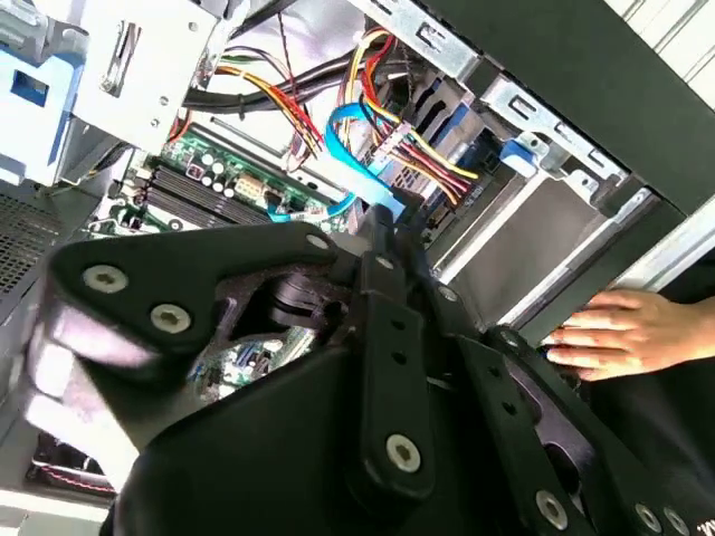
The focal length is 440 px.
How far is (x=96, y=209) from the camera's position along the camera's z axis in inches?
13.70

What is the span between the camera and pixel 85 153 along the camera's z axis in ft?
0.67

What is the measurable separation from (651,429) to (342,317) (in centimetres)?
62.4

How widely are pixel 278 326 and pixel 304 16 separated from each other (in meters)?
0.26

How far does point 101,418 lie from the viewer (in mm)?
67

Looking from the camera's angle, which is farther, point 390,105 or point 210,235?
point 390,105

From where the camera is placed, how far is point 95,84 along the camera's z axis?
0.531 ft

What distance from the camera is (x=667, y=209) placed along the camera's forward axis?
0.661 ft

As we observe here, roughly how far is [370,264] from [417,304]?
0.062 ft

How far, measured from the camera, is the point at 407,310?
10.1cm

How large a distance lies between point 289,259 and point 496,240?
9.58 inches

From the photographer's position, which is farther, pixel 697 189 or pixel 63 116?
pixel 697 189

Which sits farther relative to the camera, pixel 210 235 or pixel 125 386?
pixel 210 235

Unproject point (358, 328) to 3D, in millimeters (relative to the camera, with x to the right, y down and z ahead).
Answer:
(0, 13, 93)

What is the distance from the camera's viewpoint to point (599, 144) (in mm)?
183

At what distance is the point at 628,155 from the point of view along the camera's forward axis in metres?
0.18

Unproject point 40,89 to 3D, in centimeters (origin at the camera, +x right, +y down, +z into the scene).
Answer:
(-11.5, -6.4, 16.0)
